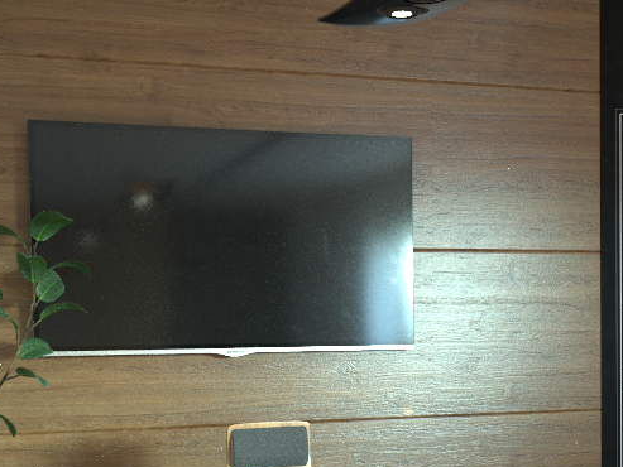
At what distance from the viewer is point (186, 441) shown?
19.0 ft

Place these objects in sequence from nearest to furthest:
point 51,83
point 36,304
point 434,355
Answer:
point 36,304 < point 51,83 < point 434,355

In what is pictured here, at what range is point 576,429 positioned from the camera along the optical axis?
255 inches

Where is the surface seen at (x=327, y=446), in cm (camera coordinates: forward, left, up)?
(601, -9, -115)

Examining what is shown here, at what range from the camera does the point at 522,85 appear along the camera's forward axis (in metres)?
6.55

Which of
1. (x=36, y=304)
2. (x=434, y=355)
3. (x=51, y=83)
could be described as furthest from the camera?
(x=434, y=355)

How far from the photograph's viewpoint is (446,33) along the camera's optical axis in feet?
21.1

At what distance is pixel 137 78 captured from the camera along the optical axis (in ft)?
19.3

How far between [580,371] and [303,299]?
178cm

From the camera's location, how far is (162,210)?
19.0 ft

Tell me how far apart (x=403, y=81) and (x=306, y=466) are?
2347 mm

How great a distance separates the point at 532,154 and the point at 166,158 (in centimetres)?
214

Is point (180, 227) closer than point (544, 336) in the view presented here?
Yes

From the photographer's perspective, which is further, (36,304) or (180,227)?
(180,227)

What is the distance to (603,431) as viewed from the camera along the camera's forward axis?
6640 mm

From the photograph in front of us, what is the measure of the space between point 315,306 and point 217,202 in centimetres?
75

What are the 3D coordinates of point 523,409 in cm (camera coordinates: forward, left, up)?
(638, -123, -101)

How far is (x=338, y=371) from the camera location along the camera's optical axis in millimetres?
6061

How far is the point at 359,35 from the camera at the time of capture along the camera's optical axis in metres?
6.27

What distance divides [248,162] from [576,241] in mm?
2029

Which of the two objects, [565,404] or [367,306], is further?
[565,404]

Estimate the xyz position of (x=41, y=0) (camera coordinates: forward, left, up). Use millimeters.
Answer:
(5772, 1330, 1134)

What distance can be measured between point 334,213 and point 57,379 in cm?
169
